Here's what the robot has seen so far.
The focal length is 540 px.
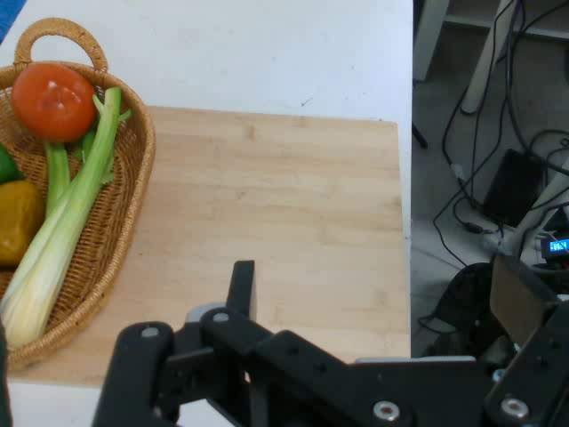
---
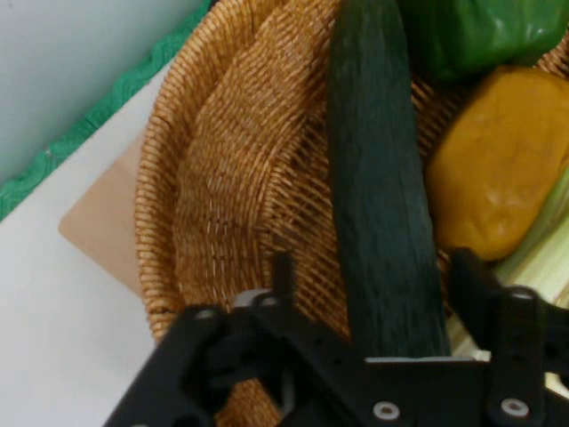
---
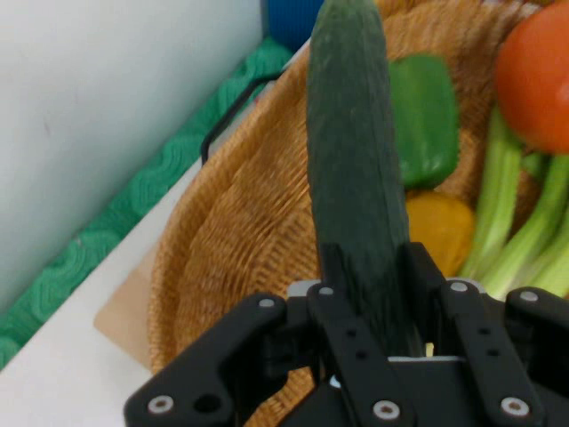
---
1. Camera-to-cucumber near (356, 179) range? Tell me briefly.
Somewhere near 190 millimetres.
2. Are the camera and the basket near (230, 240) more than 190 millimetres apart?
yes
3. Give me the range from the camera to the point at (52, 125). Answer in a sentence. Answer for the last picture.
It's about 482 millimetres away.
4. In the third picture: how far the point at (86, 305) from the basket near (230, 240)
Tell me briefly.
Close to 114 millimetres.
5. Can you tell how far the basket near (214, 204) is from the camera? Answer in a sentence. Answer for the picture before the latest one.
Its depth is about 253 millimetres.
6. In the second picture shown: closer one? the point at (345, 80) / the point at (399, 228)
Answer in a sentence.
The point at (399, 228) is nearer.
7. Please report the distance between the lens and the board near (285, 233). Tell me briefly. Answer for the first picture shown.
Roughly 609 millimetres.
